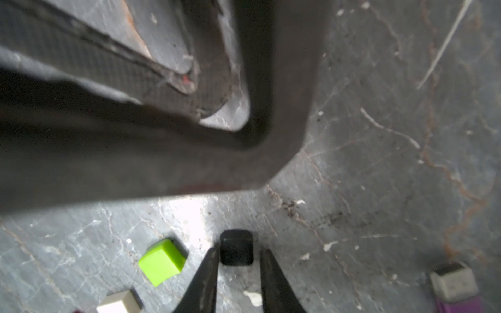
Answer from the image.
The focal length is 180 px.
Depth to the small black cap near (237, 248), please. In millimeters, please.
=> 90 mm or so.
